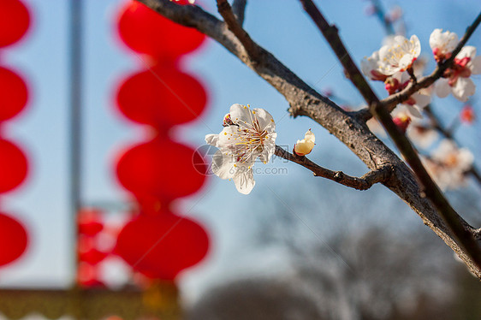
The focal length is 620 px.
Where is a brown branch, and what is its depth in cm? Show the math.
Location: (339, 174)
Opposite edges: (275, 154), (386, 180)
Size in pixels = sqrt((386 - 275)^2 + (180 - 154)^2) = 114 px
Physical size: about 3.9 cm
Depth = focal length * physical size / size in pixels = 620 * 3.9 / 114 = 21.2 cm
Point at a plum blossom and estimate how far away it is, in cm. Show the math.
Location: (242, 145)
Opposite edges: (231, 179), (256, 108)
Size in pixels = sqrt((256 - 231)^2 + (179 - 108)^2) = 75 px
Physical size: about 2.9 cm
Depth = focal length * physical size / size in pixels = 620 * 2.9 / 75 = 24.0 cm
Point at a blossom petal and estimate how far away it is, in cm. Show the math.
Location: (269, 148)
Opposite edges: (263, 162), (274, 133)
Size in pixels = sqrt((274 - 263)^2 + (162 - 133)^2) = 31 px
Physical size: about 1.1 cm
Depth = focal length * physical size / size in pixels = 620 * 1.1 / 31 = 22.0 cm
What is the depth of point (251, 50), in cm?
27.3
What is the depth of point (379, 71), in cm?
30.2
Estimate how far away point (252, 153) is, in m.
0.239
